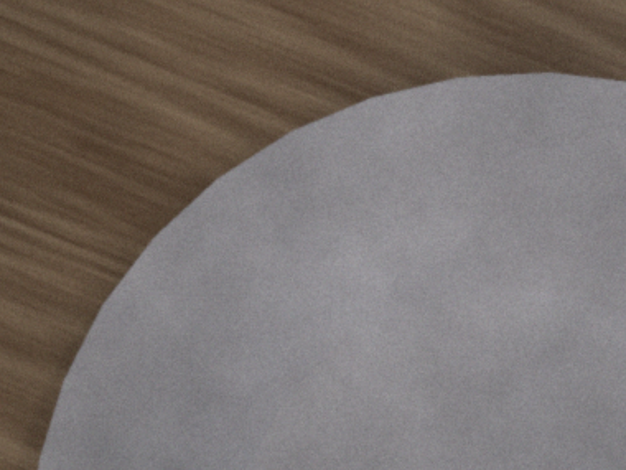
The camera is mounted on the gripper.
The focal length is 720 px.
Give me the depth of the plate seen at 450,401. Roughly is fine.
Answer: 19 cm
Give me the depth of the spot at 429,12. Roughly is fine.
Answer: 20 cm
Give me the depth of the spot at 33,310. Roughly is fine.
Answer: 20 cm
